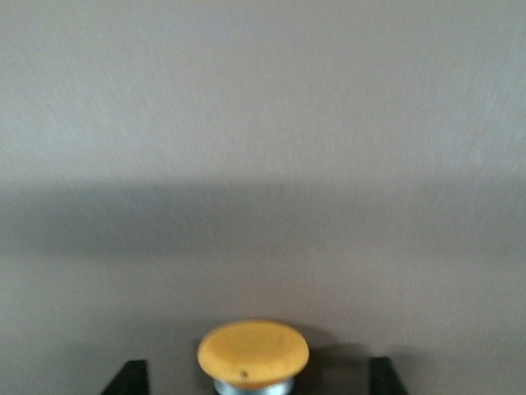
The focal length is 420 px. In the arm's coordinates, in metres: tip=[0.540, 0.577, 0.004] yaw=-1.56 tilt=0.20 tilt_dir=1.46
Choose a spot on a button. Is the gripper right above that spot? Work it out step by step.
Button: pixel (252, 357)
Where the gripper would land: (259, 369)
Error right in the picture ≈ 0.003 m
Error up in the picture ≈ 0.014 m
Picture right, in the arm's axes = (cos(yaw), sin(yaw)) = (cos(-1.56), sin(-1.56)) = (0.011, -1.000)
Picture up, in the arm's axes = (-sin(yaw), cos(yaw)) = (1.000, 0.011)
Move = error right × picture right + error up × picture up = 0.003 × (0.011, -1.000) + 0.014 × (1.000, 0.011) = (0.014, -0.003) m
Goal = tip + move = (0.540, 0.577) + (0.014, -0.003) = (0.554, 0.574) m
Length of the move = √(0.014² + (-0.003)²) = 0.014 m
Lined up (within 0.02 m)? 0.014 < 0.02, so yes
